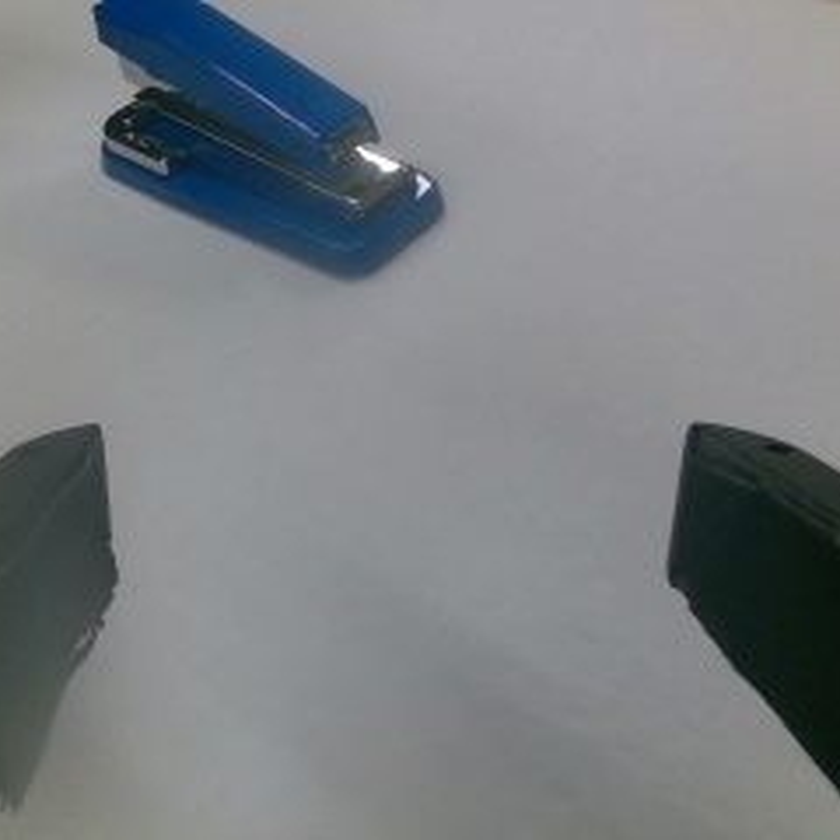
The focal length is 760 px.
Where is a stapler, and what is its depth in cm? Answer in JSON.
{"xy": [243, 141], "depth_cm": 25.0}
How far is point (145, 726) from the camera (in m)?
0.153
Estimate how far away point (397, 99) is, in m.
0.301
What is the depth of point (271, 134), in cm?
23.5
